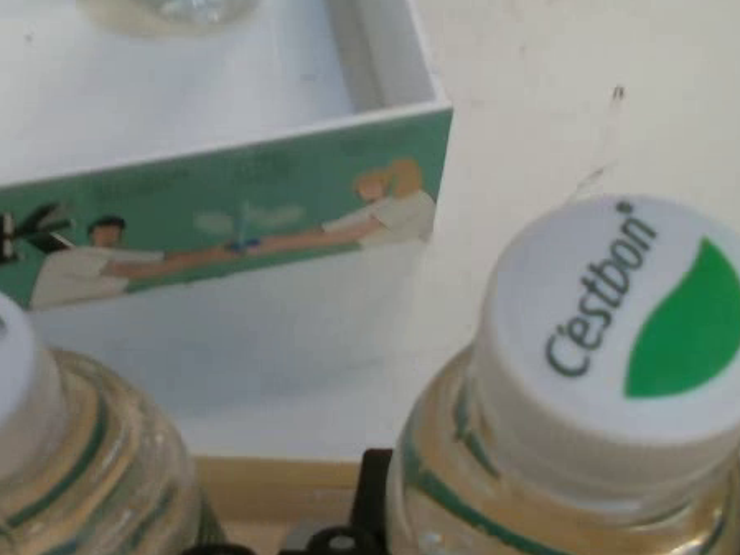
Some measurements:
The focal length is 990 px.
Question: Compute the depth of the spot at pixel (55, 139) in camera coordinates. Report lengths in centimetres. Number only.
Answer: 40.9

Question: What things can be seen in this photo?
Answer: There are two bottles with white caps, an open box with a green illustrated side, a white surface, and part of a black gripper.

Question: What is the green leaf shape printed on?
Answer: The white cap of the bottle on the right.

Question: what's the real distance the box wall at (142, 242) to the spot at pixel (348, 284)
Report lengths in centimetres. Number only.
Answer: 8.0

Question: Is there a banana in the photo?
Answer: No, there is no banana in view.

